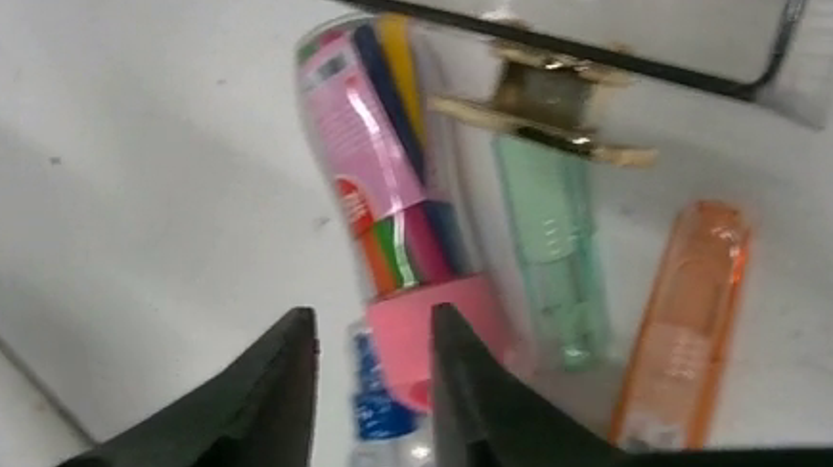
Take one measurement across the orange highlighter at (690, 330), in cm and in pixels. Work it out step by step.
Physical size ≈ 2.3 cm
Endpoints: (644, 319), (728, 340)
Size in the image = √((728 − 644)² + (340 − 319)²) = 87 px
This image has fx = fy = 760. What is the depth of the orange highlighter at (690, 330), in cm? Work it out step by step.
Depth = focal length × physical size ÷ size in the image = 760 × 2.3 ÷ 87 = 20.1 cm
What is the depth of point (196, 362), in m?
0.362
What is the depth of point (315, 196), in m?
0.314
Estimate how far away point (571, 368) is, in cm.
24.2
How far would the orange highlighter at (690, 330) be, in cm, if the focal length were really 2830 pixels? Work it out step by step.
Depth = focal length × physical size ÷ size in the image = 2830 × 2.3 ÷ 87 = 74.8 cm
